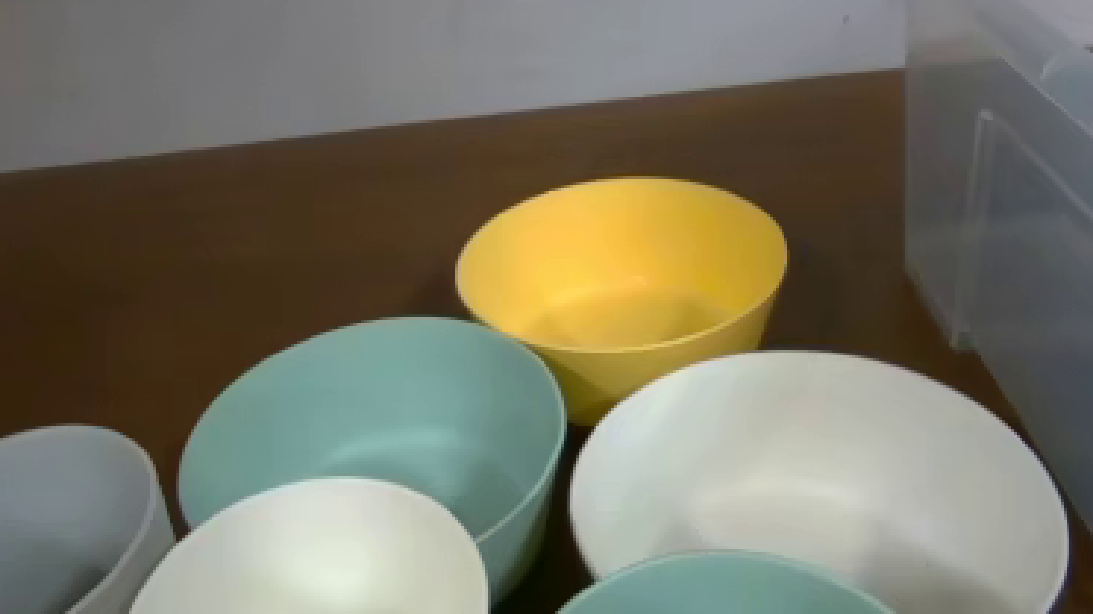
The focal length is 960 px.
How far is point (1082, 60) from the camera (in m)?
0.223
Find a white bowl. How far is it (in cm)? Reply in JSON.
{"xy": [803, 456], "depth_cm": 29.5}
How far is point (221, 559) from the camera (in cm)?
21.5
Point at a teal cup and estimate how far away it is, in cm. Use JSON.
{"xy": [406, 401], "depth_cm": 34.6}
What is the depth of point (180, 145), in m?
0.631
